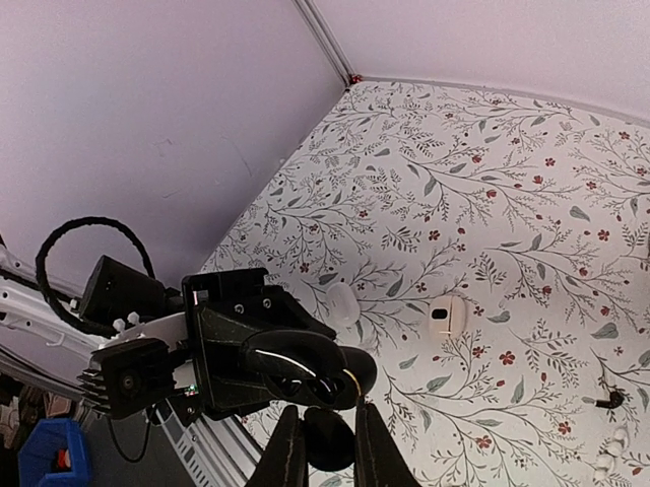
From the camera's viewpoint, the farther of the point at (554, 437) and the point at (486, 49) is the point at (486, 49).
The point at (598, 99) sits 42.0 centimetres from the camera.
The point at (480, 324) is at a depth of 37.0 centimetres.
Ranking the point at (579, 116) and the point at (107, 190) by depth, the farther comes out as the point at (107, 190).
